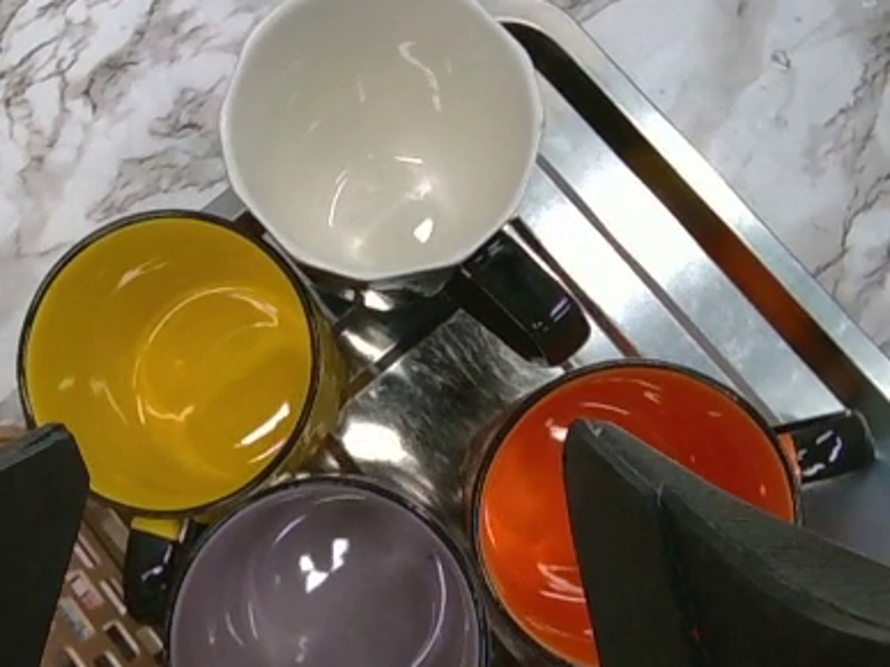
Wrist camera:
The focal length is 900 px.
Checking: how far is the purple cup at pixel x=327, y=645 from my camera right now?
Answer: around 317 millimetres
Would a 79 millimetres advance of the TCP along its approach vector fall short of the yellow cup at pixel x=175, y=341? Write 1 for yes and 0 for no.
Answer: 1
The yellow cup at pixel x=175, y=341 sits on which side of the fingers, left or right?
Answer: left
